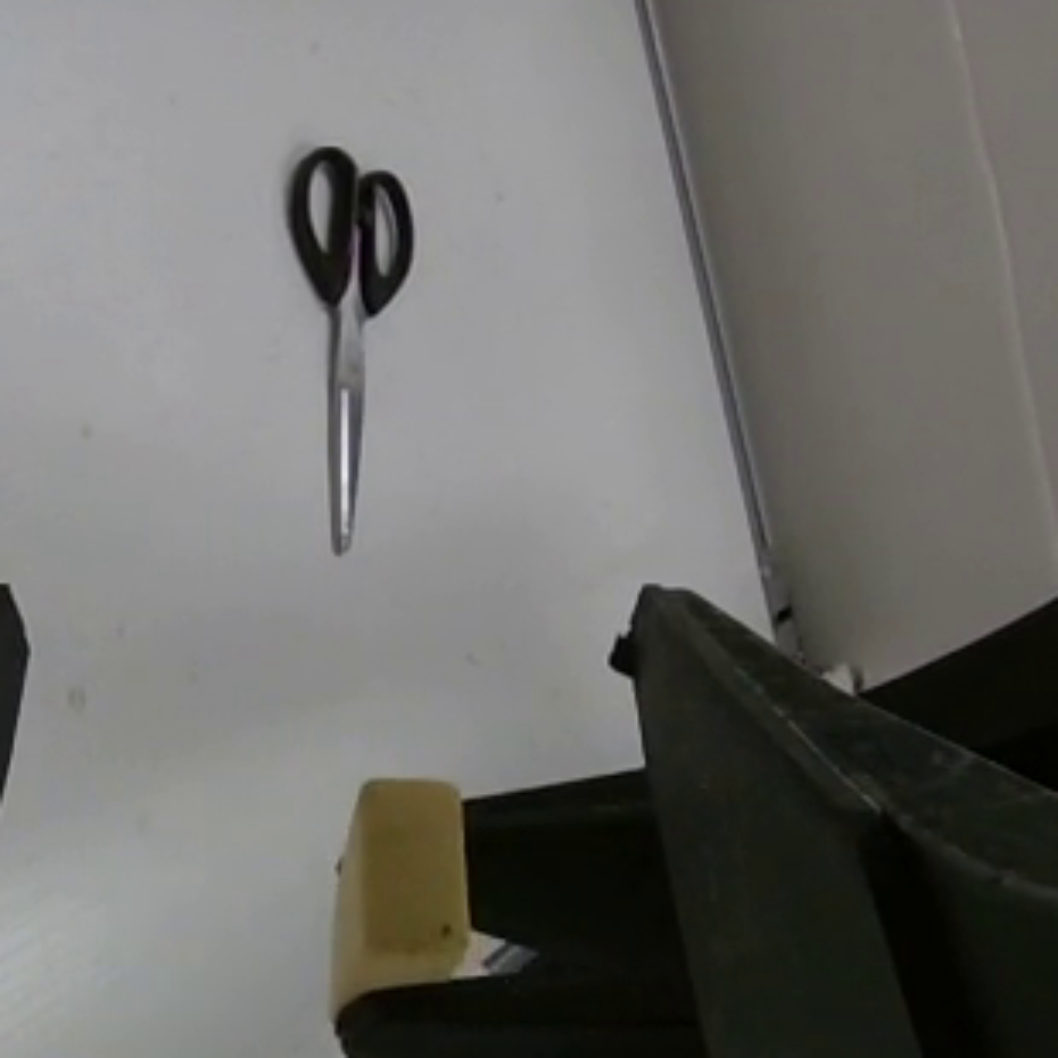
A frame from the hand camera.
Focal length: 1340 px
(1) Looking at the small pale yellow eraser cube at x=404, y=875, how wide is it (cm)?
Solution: 1.5 centimetres
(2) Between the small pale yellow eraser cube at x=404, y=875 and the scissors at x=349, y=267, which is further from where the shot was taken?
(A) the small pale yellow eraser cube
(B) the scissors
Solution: (B)
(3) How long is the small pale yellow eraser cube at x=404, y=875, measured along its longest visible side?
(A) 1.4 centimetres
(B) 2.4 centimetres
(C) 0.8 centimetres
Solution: (B)
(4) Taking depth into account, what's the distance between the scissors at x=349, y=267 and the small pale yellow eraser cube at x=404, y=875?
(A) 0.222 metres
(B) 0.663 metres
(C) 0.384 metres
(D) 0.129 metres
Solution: (C)
